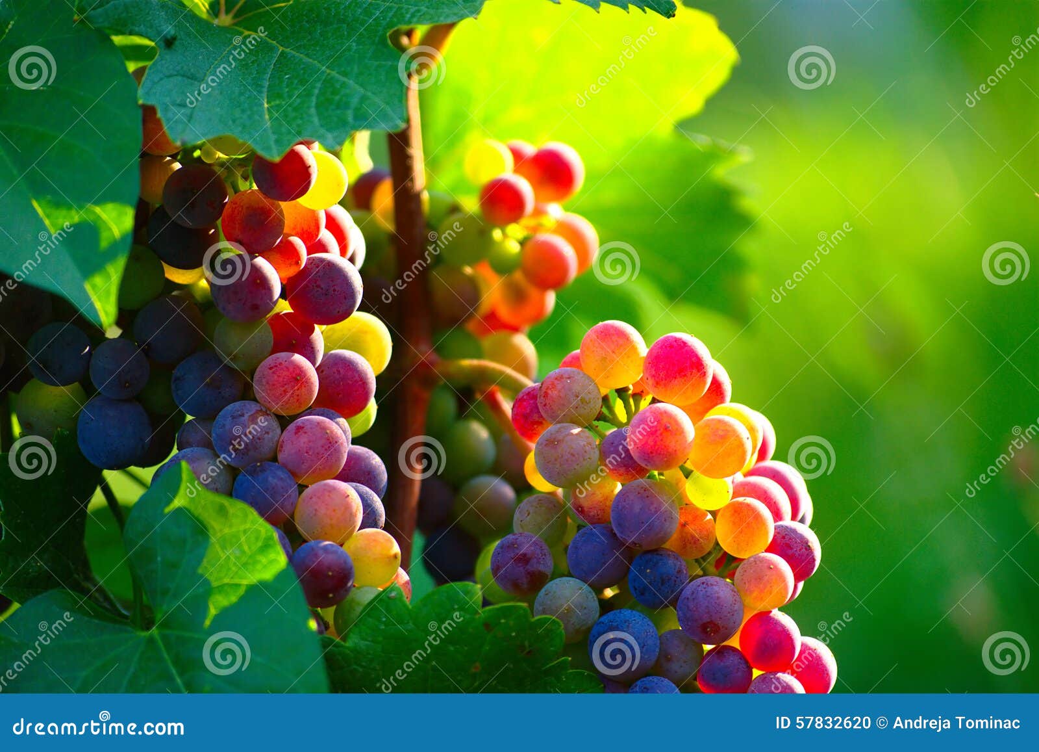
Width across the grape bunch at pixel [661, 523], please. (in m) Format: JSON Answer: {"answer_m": 0.066}
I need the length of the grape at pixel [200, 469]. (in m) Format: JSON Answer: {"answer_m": 0.014}
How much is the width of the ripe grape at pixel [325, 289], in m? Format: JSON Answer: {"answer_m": 0.015}
